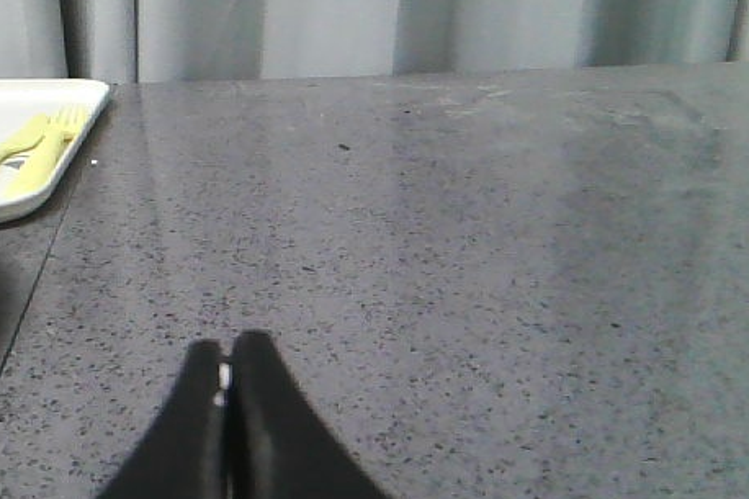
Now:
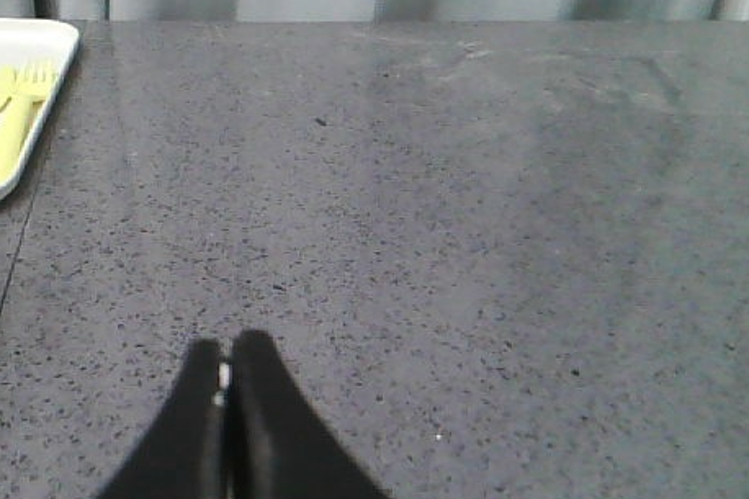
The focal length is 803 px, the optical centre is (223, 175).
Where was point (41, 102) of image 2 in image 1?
[72, 138]
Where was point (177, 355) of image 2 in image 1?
[206, 322]
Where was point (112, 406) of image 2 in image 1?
[143, 361]
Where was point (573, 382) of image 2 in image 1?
[613, 332]
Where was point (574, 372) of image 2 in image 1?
[614, 325]
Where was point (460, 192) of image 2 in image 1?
[486, 194]
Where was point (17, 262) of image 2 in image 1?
[49, 257]
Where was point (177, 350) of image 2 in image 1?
[207, 318]
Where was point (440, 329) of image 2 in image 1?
[473, 295]
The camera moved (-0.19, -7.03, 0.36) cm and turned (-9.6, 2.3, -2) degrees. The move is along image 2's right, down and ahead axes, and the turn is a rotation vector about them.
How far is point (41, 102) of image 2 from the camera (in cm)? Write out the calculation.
Same point in image 1: (72, 138)
Lens distortion: small
Corrected for the turn = (72, 138) rotated by (9.6, -2.3, 2) degrees = (38, -6)
Shift in y = -6 - 102 = -108 px
Pixels from centre = -6 - 175 = -181 px
Depth = (focal length · move down - pixels from centre · move ahead) / shift = (803 · (-7.03) - (-181) · 0.36) / (-108) = (-5645.09 - (-65.16)) / (-108) = -5579.93 / (-108) = 51.7 cm
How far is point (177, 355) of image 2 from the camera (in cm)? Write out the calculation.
Same point in image 1: (206, 322)
Lens distortion: small
Corrected for the turn = (206, 322) rotated by (9.6, -2.3, 2) degrees = (171, 185)
Shift in y = 185 - 355 = -170 px
Pixels from centre = 185 - 175 = 10 px
Depth = (focal length · move down - pixels from centre · move ahead) / shift = (803 · (-7.03) - 10 · 0.36) / (-170) = (-5645.09 - 3.6) / (-170) = -5648.69 / (-170) = 33.2 cm
